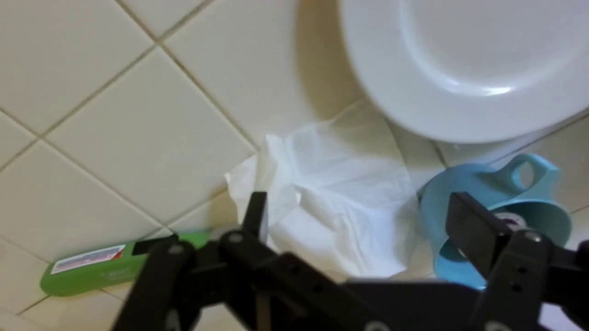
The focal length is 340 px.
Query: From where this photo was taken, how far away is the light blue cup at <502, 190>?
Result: 9.0in
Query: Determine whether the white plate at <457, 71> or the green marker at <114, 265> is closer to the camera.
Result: The white plate
